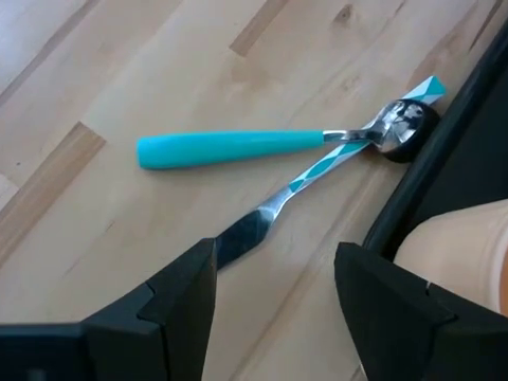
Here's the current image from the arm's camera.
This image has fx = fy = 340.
I want to know the distance between the gripper fingertips and the teal-handled spoon located at (233, 148).
A: 22.4 centimetres
B: 10.6 centimetres
Answer: B: 10.6 centimetres
Given the gripper's current pointing direction, how far ahead of the fingertips is the knife located at (264, 216)?
A: 15.6 centimetres
B: 9.1 centimetres
C: 26.8 centimetres
D: 45.8 centimetres
Answer: B: 9.1 centimetres
Hey, is the hand aimed at the knife located at (264, 216) to within about 1.2 centimetres?
A: No
B: Yes
Answer: A: No
